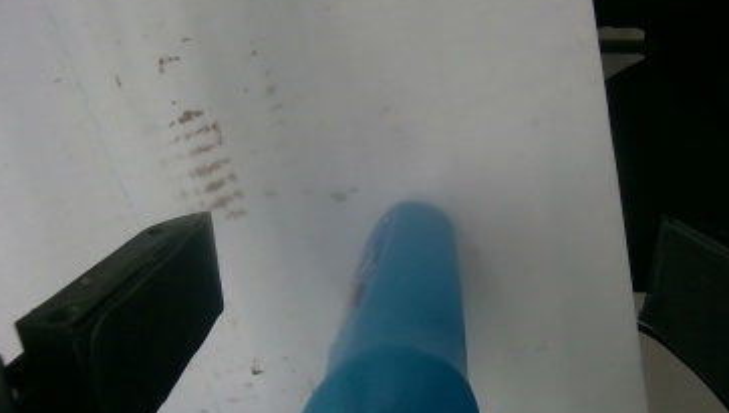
**Question:** Depth reading at the bottle at (403, 325)? No need to be exact.
**Answer:** 5 in

**Question:** Compute the depth of the surface at (671, 140) in camera coordinates. No need to be exact.
**Answer:** 13 in

**Question:** Give me the depth of the surface at (347, 75). No need to be exact.
**Answer:** 10 in

**Question:** Let me know the depth of the surface at (452, 222). No need to be exact.
**Answer:** 10 in

**Question:** Quick one: depth of the surface at (232, 109)? No need to be exact.
**Answer:** 10 in

**Question:** Say the depth of the surface at (502, 138). No need to be exact.
**Answer:** 10 in

**Question:** Along the viewing direction, how far away is the surface at (214, 47)? No need to be exact.
**Answer:** 10 in

**Question:** Looking at this photo, what's the depth of the surface at (397, 79)? No need to be exact.
**Answer:** 10 in

